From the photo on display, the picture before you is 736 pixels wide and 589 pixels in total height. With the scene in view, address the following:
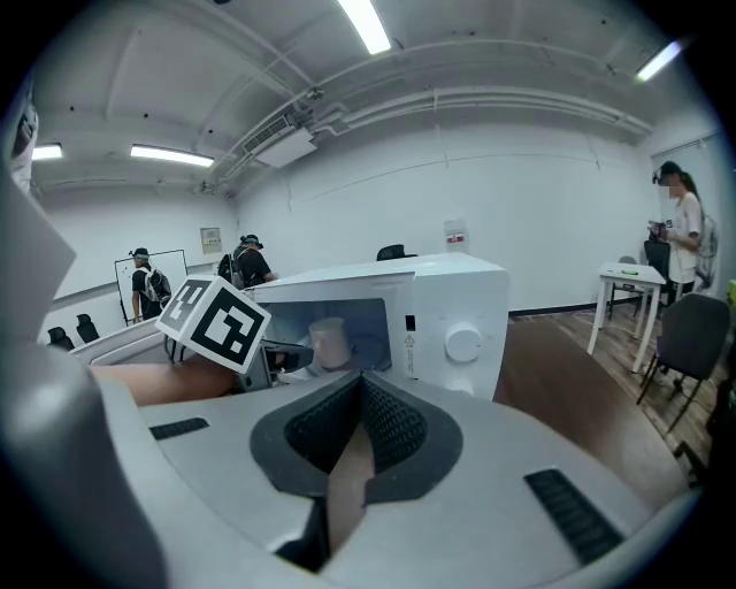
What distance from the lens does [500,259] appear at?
6.111 feet

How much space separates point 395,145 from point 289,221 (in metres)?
2.166

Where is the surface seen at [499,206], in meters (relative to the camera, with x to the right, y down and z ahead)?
(1.645, -1.029, 1.720)

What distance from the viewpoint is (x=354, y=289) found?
0.770 ft

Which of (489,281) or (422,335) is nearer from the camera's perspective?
(489,281)

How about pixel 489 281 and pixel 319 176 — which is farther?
pixel 319 176

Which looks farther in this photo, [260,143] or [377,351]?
[260,143]

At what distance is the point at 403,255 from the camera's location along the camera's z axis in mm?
1499

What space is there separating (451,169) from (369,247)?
153.3 centimetres

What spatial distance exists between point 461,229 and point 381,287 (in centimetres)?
209.9

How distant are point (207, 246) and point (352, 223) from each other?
3.216 m

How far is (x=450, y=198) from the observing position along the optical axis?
1.932 meters

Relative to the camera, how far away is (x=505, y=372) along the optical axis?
31.3 cm

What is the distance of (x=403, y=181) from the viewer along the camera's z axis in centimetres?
209.6

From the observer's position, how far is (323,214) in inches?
103.81

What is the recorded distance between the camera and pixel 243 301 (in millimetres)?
143

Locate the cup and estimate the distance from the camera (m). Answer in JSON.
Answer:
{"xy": [329, 342], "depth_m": 0.338}

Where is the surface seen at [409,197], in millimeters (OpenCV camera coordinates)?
(578, -1227, 2114)
